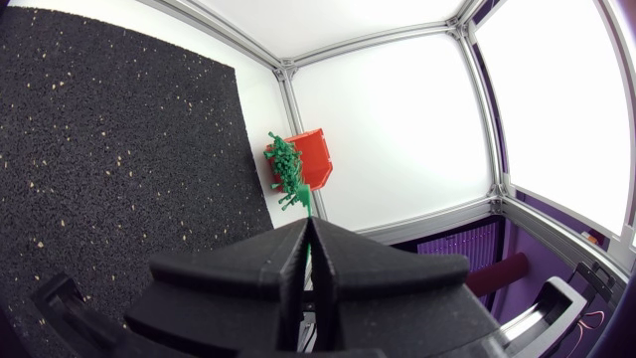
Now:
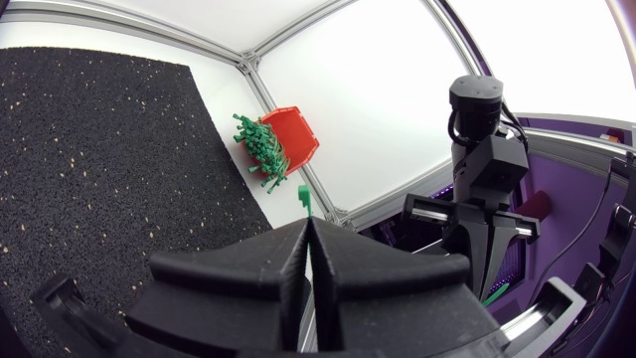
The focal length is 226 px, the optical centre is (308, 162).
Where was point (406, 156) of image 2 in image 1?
[406, 197]
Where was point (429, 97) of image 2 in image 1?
[442, 150]
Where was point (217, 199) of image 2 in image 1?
[239, 208]
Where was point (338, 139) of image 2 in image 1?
[349, 166]
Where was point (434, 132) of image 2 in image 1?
[441, 180]
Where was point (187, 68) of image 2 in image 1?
[232, 70]
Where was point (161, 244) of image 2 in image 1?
[191, 246]
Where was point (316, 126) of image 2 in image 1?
[334, 150]
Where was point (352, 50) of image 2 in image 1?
[385, 87]
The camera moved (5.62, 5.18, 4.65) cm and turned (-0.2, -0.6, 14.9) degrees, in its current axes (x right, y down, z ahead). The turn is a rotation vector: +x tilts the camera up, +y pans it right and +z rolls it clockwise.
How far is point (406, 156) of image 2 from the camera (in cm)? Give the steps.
Same point in image 1: (406, 197)
Lens distortion: too large to triangulate
Estimated depth ≈ 75.1 cm
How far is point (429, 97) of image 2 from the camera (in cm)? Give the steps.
Same point in image 1: (442, 150)
Lens distortion: too large to triangulate
Estimated depth ≈ 69.2 cm
